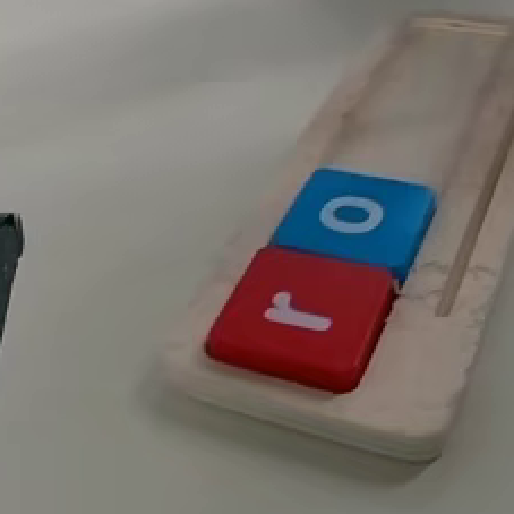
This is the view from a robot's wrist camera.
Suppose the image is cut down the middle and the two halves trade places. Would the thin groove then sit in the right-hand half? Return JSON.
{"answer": "no"}

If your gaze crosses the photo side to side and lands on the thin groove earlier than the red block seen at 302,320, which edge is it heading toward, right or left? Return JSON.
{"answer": "left"}

